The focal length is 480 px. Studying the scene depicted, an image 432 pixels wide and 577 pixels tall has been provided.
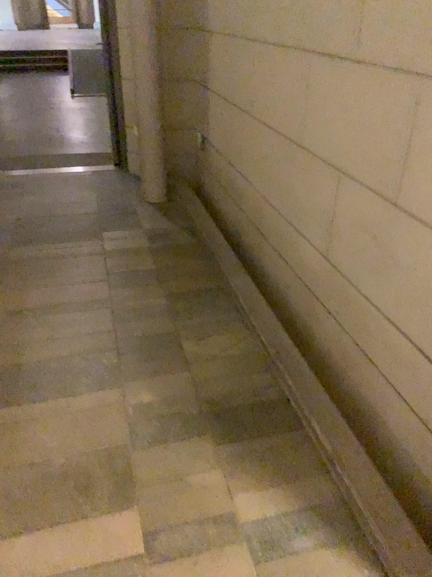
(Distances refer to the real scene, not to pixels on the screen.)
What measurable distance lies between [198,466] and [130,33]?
3.55 m

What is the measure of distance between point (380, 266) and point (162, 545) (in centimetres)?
118

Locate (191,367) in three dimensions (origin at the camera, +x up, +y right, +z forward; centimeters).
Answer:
(-39, -11, 217)

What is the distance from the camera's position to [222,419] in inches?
74.8

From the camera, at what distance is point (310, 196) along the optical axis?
222 cm

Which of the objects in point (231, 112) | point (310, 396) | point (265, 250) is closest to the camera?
point (310, 396)

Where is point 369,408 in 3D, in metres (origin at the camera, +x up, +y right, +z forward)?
(-0.50, 0.62, 1.92)

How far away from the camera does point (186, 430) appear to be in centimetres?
185

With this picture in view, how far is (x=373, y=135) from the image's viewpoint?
5.48ft

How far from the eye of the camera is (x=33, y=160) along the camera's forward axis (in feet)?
15.9

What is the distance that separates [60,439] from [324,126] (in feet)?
5.35

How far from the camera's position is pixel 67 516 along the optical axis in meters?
1.53

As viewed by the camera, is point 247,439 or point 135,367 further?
point 135,367

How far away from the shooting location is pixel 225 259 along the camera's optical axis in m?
2.98

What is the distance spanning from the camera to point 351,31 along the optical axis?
1729 mm

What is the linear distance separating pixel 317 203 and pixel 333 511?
126 cm

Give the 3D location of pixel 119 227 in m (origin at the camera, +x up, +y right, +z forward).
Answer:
(0.40, -0.70, 3.50)

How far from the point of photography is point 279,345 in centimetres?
222

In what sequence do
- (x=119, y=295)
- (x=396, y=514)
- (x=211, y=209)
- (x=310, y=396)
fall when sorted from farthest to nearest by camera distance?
1. (x=211, y=209)
2. (x=119, y=295)
3. (x=310, y=396)
4. (x=396, y=514)

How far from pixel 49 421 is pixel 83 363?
36cm

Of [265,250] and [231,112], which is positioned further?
[231,112]

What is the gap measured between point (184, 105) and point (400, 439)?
11.2 ft
